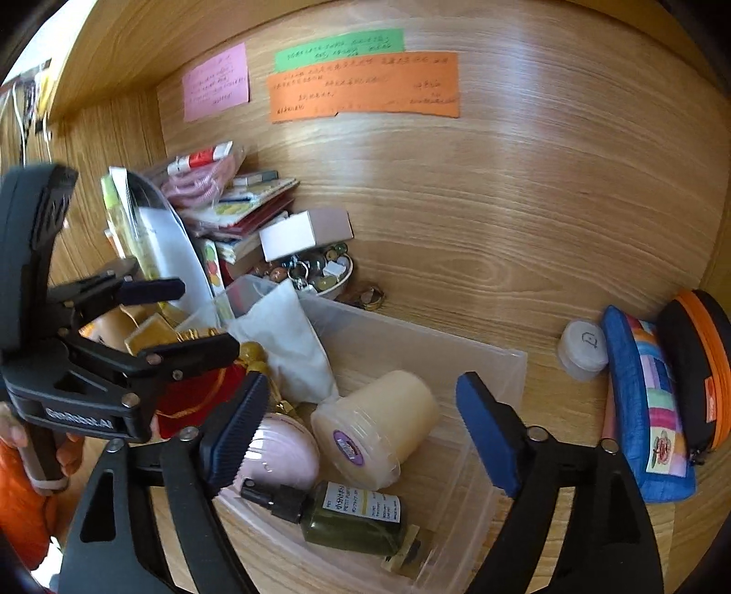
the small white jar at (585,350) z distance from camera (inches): 8.4
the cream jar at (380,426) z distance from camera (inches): 5.6
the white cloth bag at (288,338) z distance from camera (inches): 8.5
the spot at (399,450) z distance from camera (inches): 5.6
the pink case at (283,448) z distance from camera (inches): 5.7
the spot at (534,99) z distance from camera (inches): 6.1
